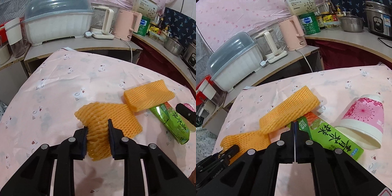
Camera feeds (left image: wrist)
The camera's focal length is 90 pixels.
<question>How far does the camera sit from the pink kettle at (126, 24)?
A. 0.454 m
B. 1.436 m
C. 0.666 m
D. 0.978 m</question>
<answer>A</answer>
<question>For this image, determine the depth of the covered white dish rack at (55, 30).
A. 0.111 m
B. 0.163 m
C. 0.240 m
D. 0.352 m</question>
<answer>D</answer>
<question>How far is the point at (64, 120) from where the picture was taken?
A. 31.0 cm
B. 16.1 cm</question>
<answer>B</answer>
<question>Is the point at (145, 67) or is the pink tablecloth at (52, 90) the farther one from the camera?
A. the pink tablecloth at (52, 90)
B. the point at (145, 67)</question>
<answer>B</answer>
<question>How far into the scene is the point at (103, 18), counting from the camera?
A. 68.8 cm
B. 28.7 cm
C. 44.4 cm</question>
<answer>C</answer>
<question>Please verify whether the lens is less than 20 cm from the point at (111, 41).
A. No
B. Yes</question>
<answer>A</answer>
